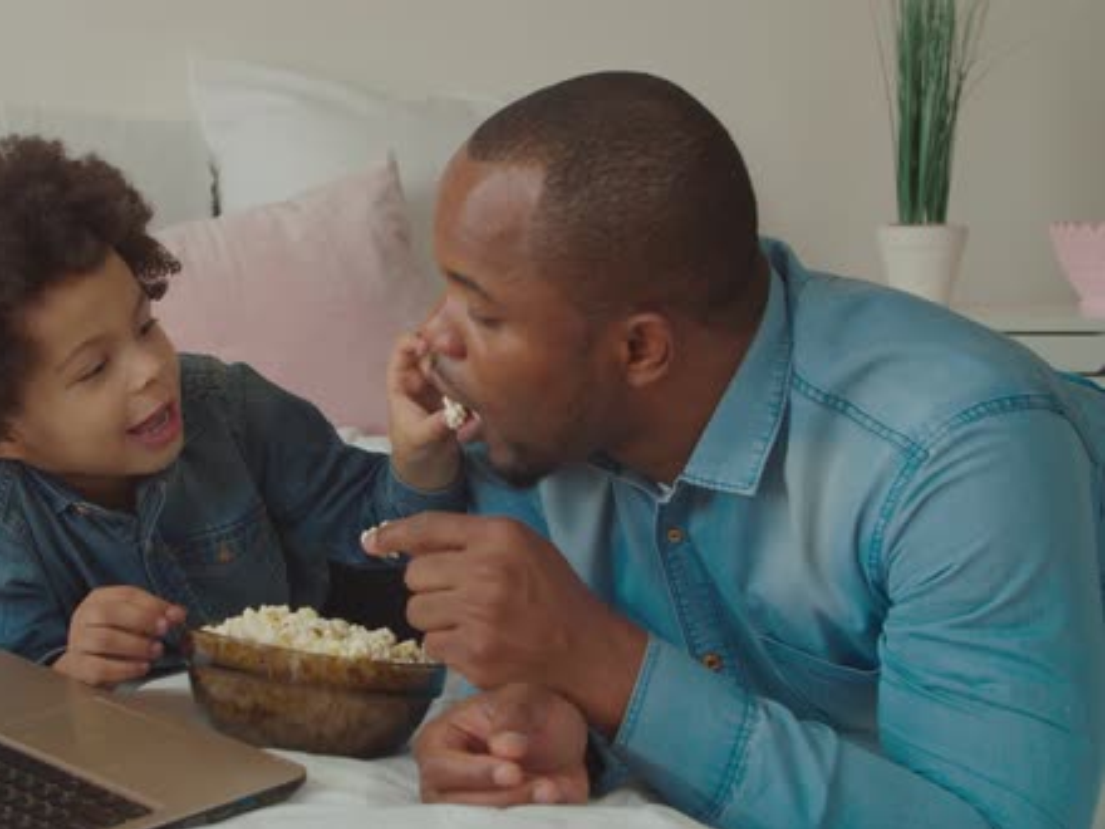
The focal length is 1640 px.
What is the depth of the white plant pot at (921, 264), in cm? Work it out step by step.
Edges: (877, 236), (967, 236)
True size: about 16.5 cm
Size in pixels = 967 - 877 = 90 px
Depth = focal length * true size / size in pixels = 1640 * 16.5 / 90 = 300.7 cm
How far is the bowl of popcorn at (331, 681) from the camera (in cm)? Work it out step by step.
Edges: (187, 658), (441, 690)
True size: about 16.8 cm
Size in pixels = sqrt((441 - 187)^2 + (690 - 658)^2) = 256 px
Depth = focal length * true size / size in pixels = 1640 * 16.8 / 256 = 107.6 cm
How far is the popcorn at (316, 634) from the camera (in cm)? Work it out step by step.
Edges: (215, 624), (431, 662)
True size: about 14.9 cm
Size in pixels = sqrt((431 - 215)^2 + (662 - 624)^2) = 219 px
Depth = focal length * true size / size in pixels = 1640 * 14.9 / 219 = 111.6 cm
